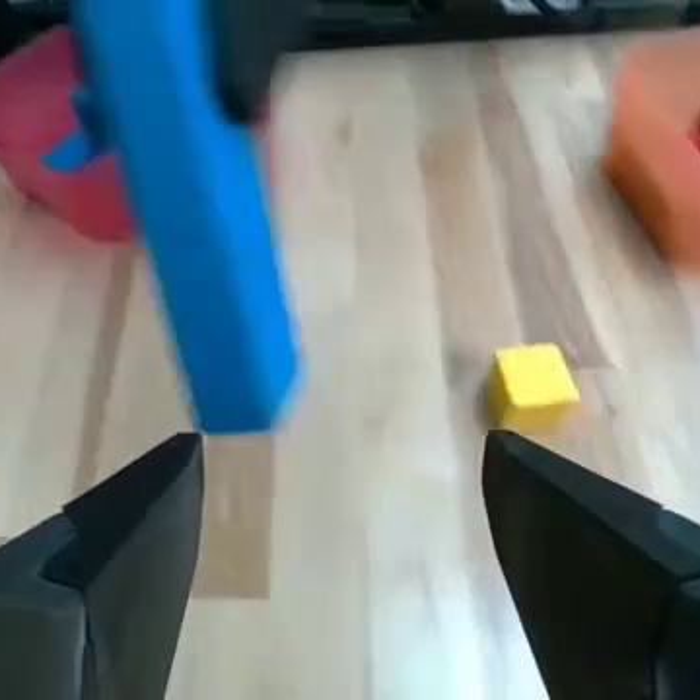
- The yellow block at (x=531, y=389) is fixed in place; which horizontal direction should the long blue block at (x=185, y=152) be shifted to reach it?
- right
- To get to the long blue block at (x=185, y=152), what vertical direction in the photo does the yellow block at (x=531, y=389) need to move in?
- up
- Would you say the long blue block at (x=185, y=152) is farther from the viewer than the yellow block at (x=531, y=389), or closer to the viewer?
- closer
